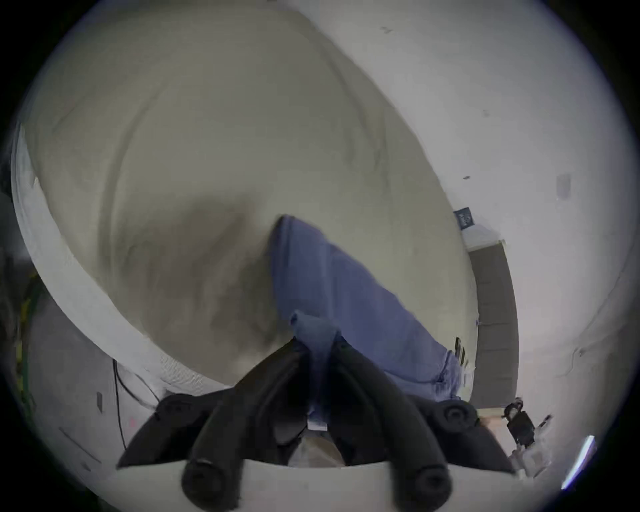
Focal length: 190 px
Say whether the point at (382, 254) is located less than 40 cm from the camera that shot this. Return JSON. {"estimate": true}
The point at (481, 261) — depth in centimeters? Return JSON. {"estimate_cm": 103.8}
Say how far the point at (173, 177) is from the point at (382, 254). In centimeters, please. Return JSON. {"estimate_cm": 23.9}
How far off is the point at (227, 146) from whoever took this picture in centimeters? Return JSON. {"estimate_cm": 12.1}
is the point at (390, 158) closer than 70 cm to the camera
Return JSON. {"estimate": true}
Can you tell me which is farther away, the point at (173, 177) or the point at (397, 97)? Return JSON. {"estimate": "point at (397, 97)"}
How far is the point at (227, 146) from the point at (397, 97) in centimeters? Return JSON. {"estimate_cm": 107.0}
